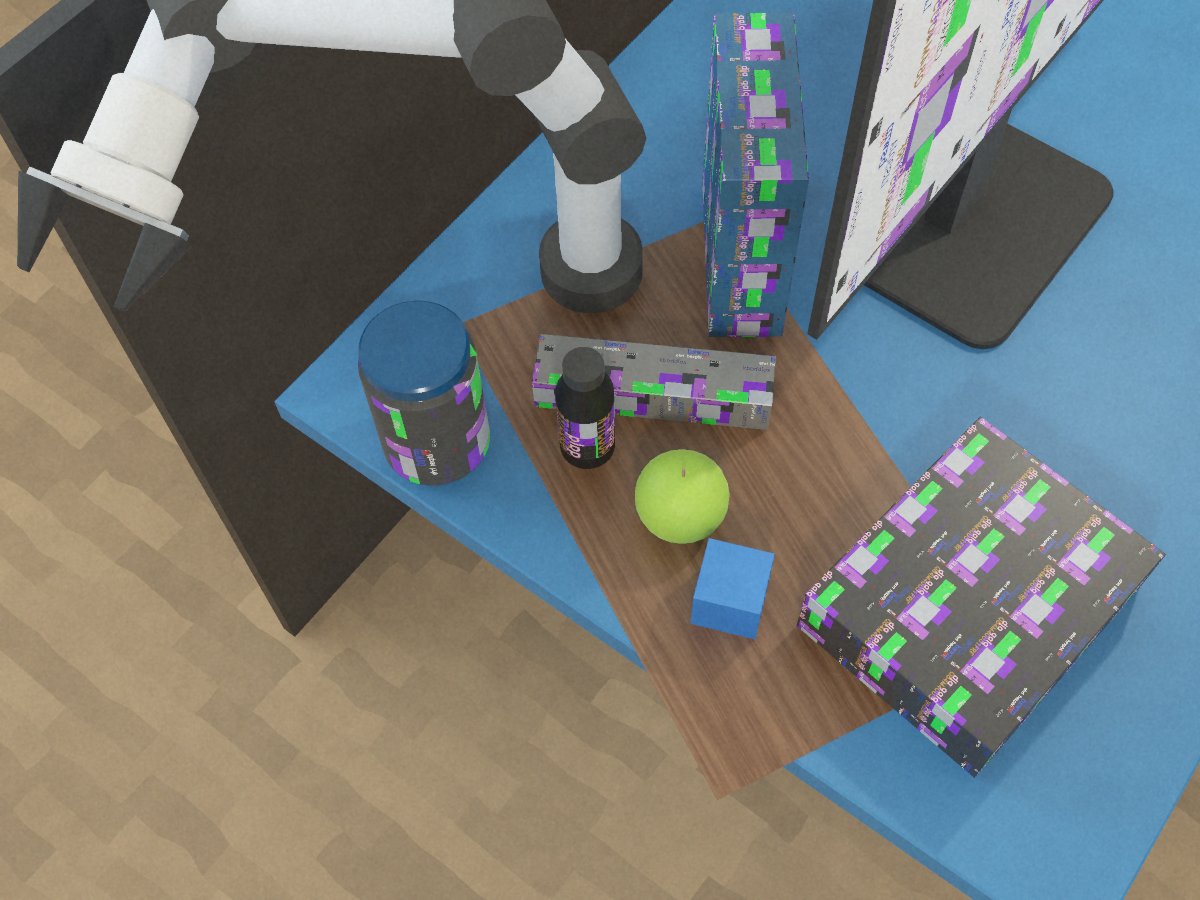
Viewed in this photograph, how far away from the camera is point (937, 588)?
97.2 centimetres

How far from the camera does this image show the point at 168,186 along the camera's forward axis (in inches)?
37.07

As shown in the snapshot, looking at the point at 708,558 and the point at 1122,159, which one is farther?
the point at 1122,159

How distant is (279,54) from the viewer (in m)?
1.203

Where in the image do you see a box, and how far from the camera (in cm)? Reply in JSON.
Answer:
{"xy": [976, 593], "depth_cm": 97.0}

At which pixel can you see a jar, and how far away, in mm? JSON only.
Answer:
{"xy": [424, 392], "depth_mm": 969}

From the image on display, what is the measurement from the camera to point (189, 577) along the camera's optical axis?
190.3 centimetres

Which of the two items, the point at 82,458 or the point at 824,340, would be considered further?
the point at 82,458

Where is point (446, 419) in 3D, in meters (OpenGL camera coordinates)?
(-0.109, 0.022, -1.003)

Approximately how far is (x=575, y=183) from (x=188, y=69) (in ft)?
0.927

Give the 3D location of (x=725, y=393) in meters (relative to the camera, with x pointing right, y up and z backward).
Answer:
(0.096, 0.043, -1.077)

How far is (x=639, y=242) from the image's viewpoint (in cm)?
115.5

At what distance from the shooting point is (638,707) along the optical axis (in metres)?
1.803

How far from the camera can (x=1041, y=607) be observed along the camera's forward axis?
3.163 feet

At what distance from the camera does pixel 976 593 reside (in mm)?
970

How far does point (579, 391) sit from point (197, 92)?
1.092 feet

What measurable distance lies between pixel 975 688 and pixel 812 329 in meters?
0.264

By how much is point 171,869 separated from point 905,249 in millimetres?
1164

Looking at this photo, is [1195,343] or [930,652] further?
[1195,343]
